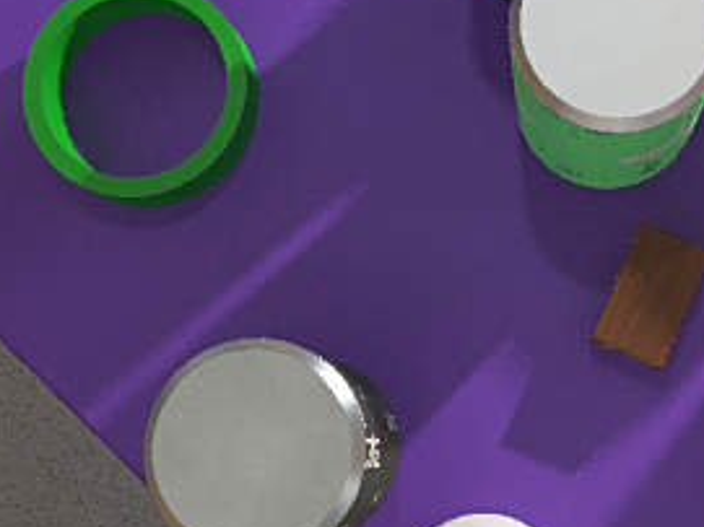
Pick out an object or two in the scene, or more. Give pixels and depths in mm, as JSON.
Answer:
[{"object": "block", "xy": [650, 297], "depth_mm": 528}, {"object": "can", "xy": [268, 450], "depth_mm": 451}]

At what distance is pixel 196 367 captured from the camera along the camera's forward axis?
458 mm

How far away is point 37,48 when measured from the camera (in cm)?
57.3

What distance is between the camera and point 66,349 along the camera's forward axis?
580 mm

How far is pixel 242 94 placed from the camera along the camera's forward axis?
558 mm

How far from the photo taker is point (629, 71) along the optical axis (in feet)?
1.475

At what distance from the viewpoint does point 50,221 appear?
58.8 centimetres

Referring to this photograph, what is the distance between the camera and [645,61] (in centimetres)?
44.9
